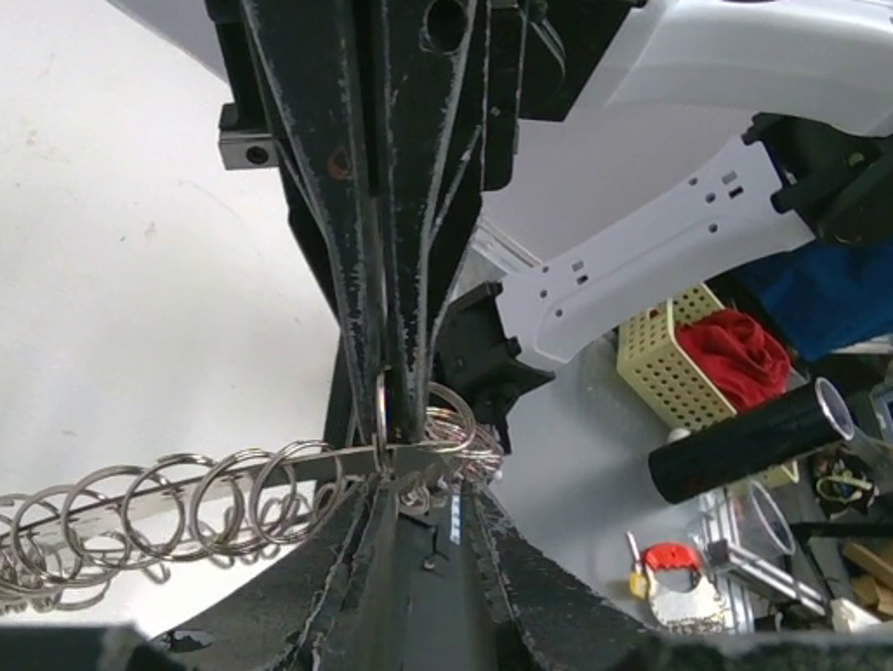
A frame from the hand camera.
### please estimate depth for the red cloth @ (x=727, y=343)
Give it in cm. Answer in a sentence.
Looking through the camera, the red cloth @ (x=727, y=343) is about 99.4 cm away.

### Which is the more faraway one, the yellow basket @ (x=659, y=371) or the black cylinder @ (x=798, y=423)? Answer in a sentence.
Between the yellow basket @ (x=659, y=371) and the black cylinder @ (x=798, y=423), the greater distance from the camera belongs to the yellow basket.

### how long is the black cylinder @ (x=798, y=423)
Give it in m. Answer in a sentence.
The longest side of the black cylinder @ (x=798, y=423) is approximately 0.215 m.

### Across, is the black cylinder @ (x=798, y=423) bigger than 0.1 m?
No.

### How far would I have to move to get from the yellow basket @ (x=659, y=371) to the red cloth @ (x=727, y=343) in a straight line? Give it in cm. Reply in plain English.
Straight-line distance, the yellow basket @ (x=659, y=371) to the red cloth @ (x=727, y=343): 16.1 cm.

